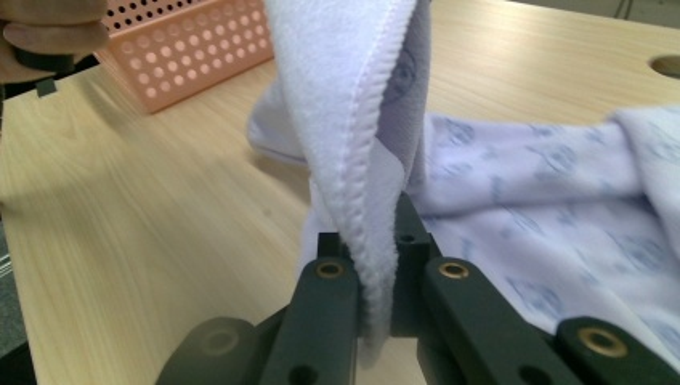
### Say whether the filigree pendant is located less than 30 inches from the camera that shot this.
I can't spot any filigree pendant.

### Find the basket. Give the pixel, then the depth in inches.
column 193, row 48, 14 inches

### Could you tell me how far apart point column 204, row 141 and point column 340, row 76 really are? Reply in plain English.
~11 inches

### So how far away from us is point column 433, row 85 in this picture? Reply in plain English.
Point column 433, row 85 sits about 13 inches away.

